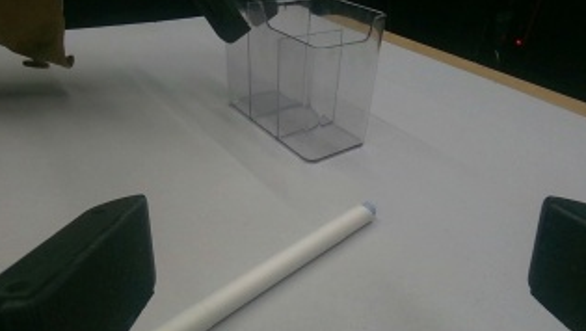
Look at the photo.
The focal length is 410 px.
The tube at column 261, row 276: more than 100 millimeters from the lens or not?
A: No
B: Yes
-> B
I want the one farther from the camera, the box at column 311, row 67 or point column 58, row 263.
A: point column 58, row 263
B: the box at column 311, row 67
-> B
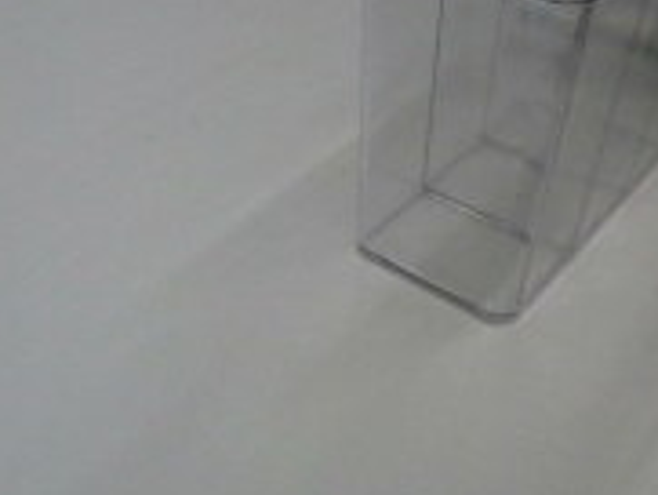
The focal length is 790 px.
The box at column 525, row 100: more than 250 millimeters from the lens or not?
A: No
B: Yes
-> A
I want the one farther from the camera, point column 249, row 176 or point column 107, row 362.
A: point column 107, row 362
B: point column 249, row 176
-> B
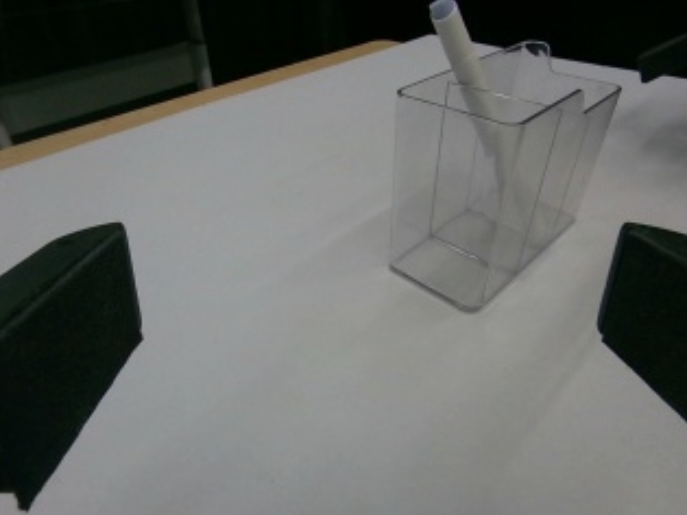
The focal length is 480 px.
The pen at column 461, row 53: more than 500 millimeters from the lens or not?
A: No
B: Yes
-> A
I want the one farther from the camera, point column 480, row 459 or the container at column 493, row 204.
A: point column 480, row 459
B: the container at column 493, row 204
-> B
